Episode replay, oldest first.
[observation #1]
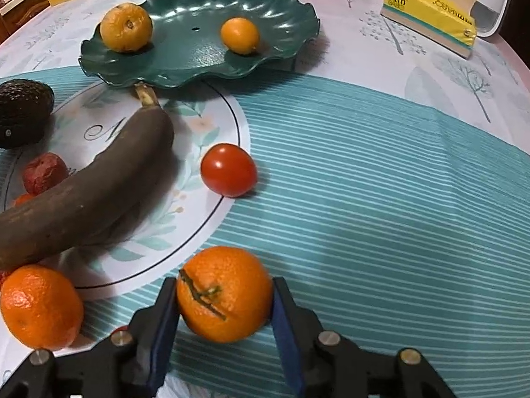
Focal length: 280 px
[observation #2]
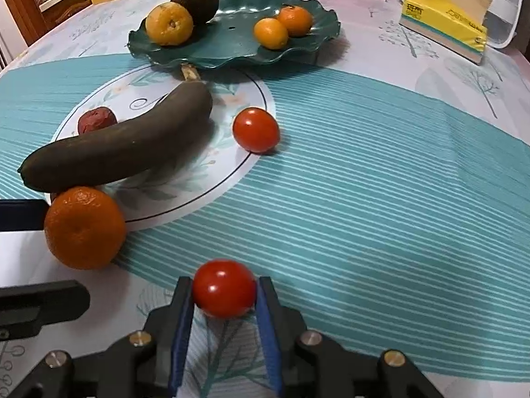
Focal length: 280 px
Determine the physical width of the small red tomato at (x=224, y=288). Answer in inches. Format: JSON {"answer_in": 1.1}
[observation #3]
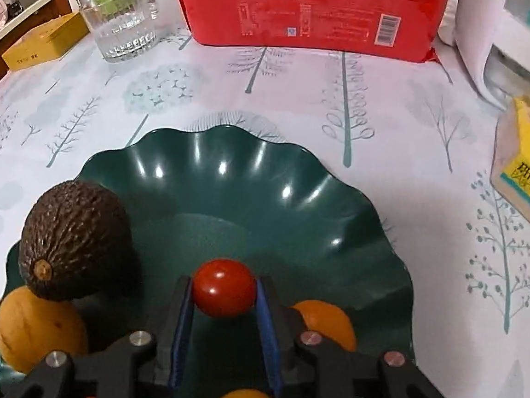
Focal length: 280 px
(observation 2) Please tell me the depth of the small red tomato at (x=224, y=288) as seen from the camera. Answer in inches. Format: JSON {"answer_in": 4.3}
